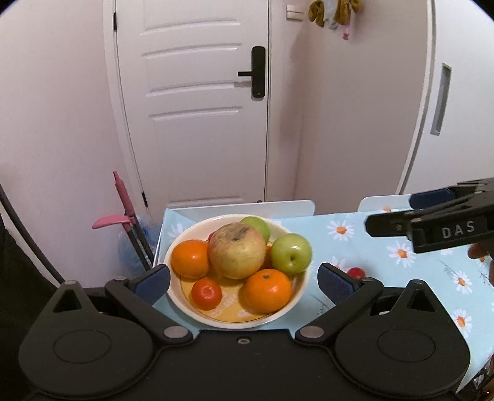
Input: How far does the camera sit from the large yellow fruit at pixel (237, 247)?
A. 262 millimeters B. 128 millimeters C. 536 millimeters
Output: A
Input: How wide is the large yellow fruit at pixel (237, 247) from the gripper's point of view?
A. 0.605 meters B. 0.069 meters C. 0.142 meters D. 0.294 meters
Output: B
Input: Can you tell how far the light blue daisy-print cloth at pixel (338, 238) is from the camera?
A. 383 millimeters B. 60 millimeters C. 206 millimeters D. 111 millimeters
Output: A
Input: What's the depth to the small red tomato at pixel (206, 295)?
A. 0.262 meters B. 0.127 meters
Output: A
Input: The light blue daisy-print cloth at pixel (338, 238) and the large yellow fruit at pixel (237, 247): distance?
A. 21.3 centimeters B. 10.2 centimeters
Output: A
